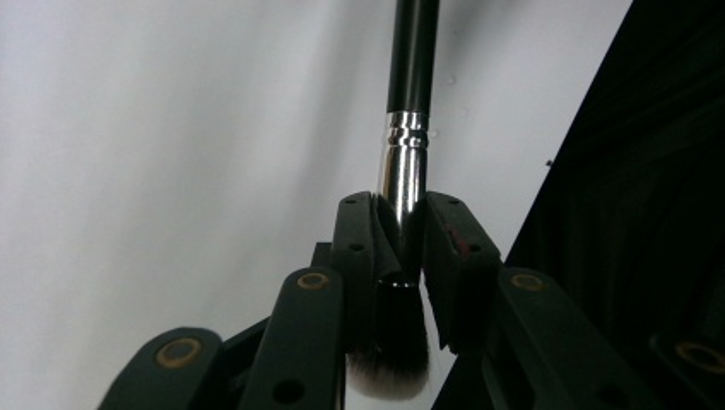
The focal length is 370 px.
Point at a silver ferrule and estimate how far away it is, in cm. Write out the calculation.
Location: (400, 183)
Edges: (377, 196), (422, 199)
Apparent size = sqrt((422 - 377)**2 + (199 - 196)**2) = 45 px
Real size ~ 1.1 cm
Depth = focal length * real size / apparent size = 370 * 1.1 / 45 = 9.0 cm
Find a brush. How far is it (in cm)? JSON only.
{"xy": [389, 363], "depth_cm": 8.5}
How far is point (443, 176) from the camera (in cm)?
16.1
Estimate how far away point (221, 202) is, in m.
0.15
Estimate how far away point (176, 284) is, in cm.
15.9
